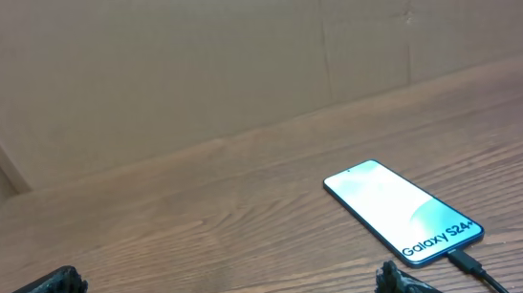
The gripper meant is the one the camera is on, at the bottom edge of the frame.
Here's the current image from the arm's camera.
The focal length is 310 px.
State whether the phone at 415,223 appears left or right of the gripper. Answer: right
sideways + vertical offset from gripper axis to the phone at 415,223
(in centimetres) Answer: 17.4 right, 10.1 down
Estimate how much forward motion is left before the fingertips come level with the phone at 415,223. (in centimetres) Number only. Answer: 17.1
